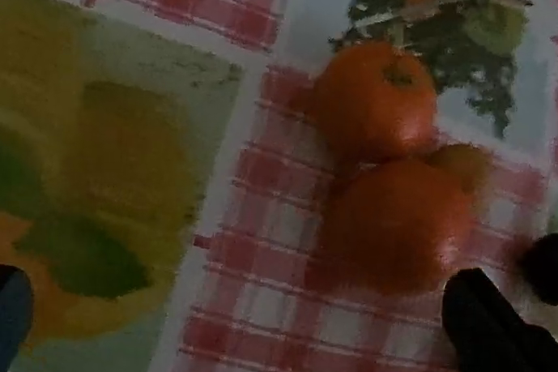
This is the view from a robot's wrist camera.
### Before I do anything, I need to know how wide the orange fruit at pixel (x=372, y=99) is. (Unit: centimetres)
3.8

### Find the distance between the orange fruit at pixel (x=372, y=99) and the camera. (Unit: centimetres)
13.3

